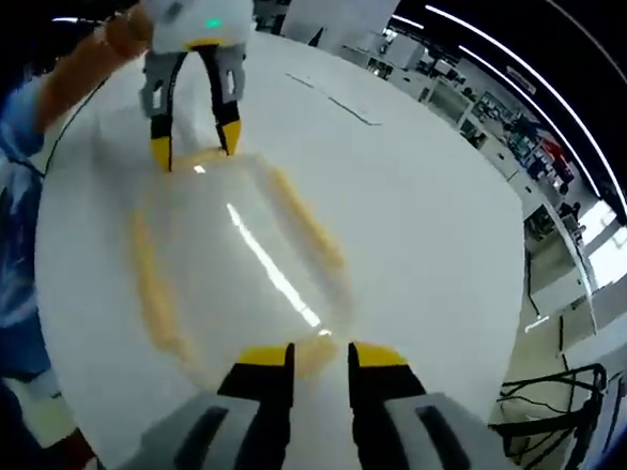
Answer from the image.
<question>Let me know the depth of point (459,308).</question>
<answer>205 millimeters</answer>
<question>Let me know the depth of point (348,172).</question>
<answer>274 millimeters</answer>
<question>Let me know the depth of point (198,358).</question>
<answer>118 millimeters</answer>
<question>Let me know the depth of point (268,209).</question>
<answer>204 millimeters</answer>
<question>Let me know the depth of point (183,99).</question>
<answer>289 millimeters</answer>
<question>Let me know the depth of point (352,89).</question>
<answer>529 millimeters</answer>
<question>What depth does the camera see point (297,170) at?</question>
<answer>247 millimeters</answer>
